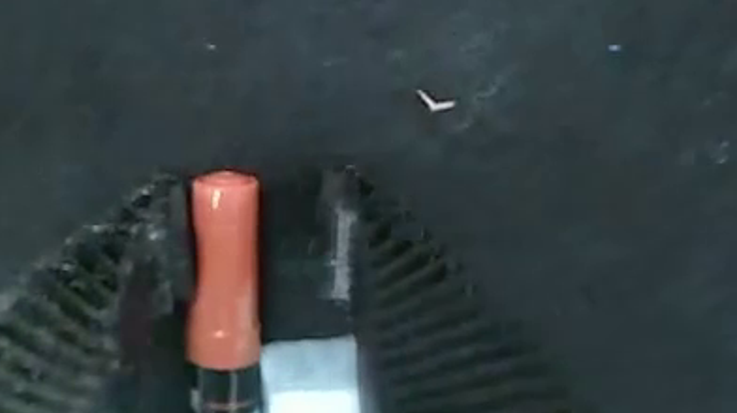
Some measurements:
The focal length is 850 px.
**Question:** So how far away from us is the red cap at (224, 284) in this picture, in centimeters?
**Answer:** 11.6 cm or so.

